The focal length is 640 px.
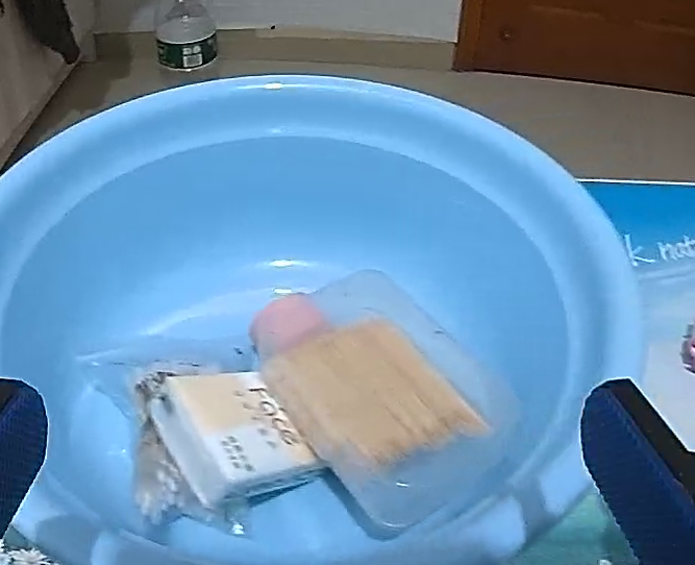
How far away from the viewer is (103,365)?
0.26 m

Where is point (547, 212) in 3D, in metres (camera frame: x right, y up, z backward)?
(0.082, 0.027, -0.253)

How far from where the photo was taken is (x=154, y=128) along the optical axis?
0.28m

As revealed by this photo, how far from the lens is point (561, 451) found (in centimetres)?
16.6

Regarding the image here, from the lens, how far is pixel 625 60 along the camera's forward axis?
1569 millimetres

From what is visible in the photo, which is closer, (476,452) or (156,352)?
(476,452)

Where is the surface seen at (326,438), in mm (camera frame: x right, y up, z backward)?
(-7, -56, -224)

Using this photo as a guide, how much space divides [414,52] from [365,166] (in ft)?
4.60

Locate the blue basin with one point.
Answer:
[127, 223]

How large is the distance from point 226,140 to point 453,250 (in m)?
0.12

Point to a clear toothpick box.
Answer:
[398,411]

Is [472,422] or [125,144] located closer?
[472,422]

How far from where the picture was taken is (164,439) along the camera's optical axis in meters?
0.22

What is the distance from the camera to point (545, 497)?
152mm

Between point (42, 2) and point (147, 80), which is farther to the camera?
point (147, 80)

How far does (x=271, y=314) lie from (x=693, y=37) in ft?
5.64

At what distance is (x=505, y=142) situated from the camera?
0.27m

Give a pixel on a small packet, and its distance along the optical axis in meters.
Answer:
(242, 447), 0.208 meters

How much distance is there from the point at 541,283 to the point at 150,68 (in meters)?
1.54

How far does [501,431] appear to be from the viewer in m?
0.23
